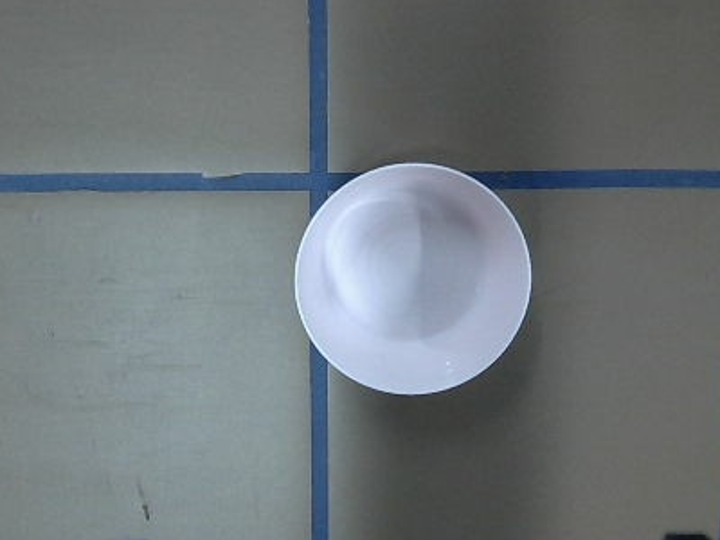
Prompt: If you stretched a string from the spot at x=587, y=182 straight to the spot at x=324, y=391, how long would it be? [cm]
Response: Approximately 18.7 cm

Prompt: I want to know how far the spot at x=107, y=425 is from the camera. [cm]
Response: Approximately 47.9 cm

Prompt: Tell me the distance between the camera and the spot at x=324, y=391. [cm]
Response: Approximately 47.7 cm

